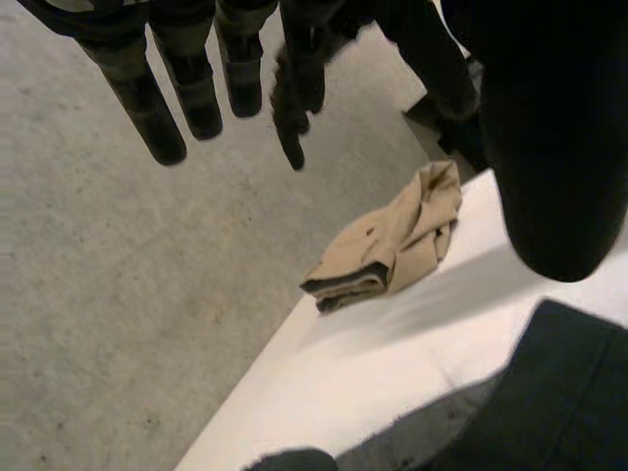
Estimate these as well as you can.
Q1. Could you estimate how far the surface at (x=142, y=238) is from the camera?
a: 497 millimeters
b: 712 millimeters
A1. b

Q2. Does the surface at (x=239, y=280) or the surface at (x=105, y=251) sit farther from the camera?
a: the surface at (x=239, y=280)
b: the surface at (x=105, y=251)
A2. a

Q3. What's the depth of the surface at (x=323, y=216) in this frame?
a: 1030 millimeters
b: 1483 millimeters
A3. a

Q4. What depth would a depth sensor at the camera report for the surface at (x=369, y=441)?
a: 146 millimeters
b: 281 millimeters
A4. b

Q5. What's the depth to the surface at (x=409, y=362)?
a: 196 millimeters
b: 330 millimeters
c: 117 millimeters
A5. b

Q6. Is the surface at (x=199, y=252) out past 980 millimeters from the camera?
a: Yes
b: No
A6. b

